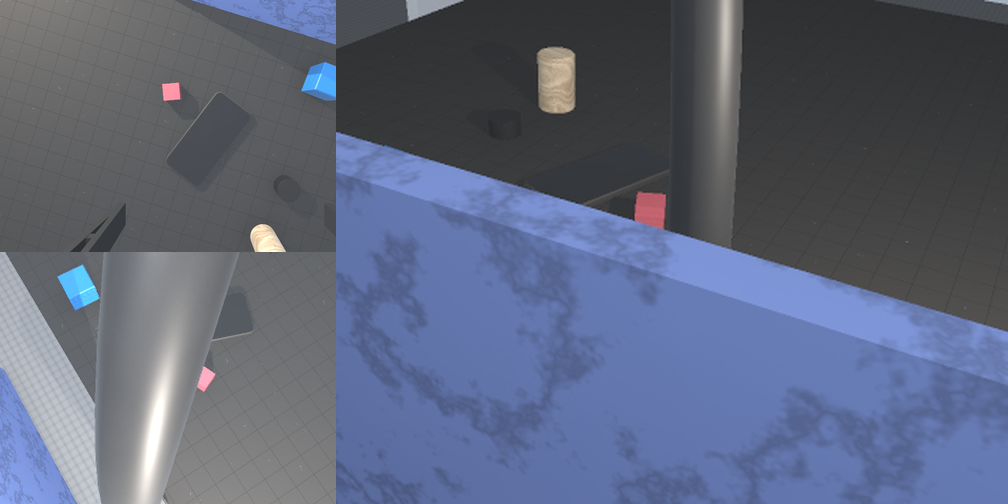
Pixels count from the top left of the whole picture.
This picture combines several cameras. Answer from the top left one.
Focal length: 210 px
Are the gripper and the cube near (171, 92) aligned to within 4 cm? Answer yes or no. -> no
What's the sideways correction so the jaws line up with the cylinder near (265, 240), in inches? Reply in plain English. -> To be in line with the cylinder near (265, 240), the fingertips should slide 3.5 in right.
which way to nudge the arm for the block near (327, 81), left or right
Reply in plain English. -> With the gripper as reference, the block near (327, 81) sits to the right.
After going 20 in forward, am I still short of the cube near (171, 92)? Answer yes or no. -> no
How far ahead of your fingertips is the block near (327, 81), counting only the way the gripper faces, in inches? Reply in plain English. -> The fingertips would come level with the block near (327, 81) after a forward move of 8.4 in.
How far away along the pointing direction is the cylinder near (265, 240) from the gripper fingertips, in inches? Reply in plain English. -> The fingertips would come level with the cylinder near (265, 240) after a forward move of 8.4 in.
